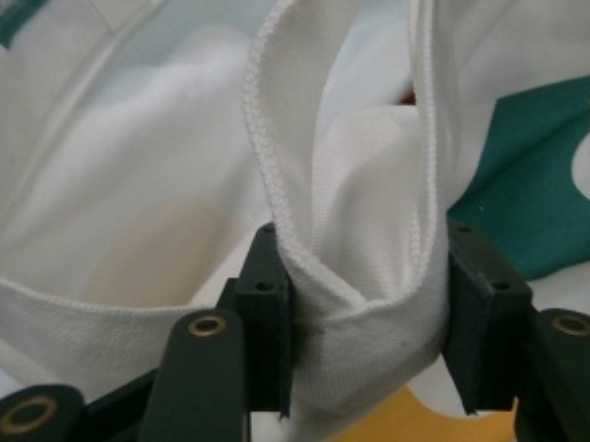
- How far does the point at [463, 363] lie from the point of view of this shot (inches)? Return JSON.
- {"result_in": 3.1}
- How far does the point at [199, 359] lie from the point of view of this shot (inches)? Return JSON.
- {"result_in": 2.5}
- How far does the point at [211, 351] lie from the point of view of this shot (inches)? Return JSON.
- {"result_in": 2.5}
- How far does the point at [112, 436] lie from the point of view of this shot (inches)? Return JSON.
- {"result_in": 2.5}
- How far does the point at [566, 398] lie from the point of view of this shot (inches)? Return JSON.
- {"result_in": 2.1}
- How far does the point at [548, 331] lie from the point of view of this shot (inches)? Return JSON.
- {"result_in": 2.6}
